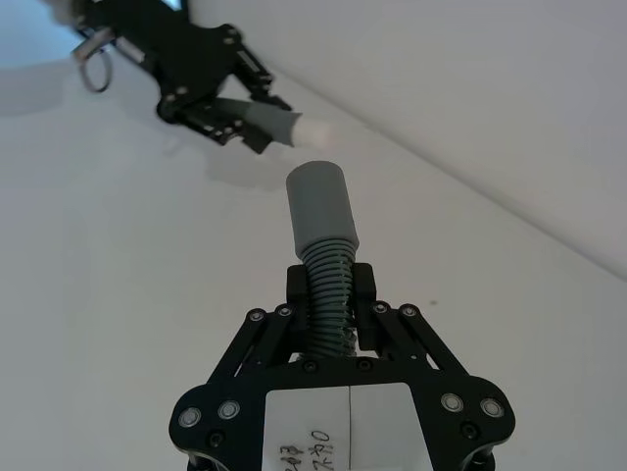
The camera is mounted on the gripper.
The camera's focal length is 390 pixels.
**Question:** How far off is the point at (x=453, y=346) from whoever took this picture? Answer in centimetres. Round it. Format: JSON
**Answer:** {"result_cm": 28}

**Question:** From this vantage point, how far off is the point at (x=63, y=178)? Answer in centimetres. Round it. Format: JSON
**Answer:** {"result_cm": 38}

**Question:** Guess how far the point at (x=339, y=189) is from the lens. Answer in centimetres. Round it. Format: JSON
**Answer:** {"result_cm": 18}

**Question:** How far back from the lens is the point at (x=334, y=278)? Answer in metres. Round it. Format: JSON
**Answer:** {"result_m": 0.16}

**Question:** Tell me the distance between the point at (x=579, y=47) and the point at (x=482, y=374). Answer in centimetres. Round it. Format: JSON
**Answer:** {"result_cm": 24}

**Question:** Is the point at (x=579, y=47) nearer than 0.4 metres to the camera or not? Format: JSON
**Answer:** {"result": true}

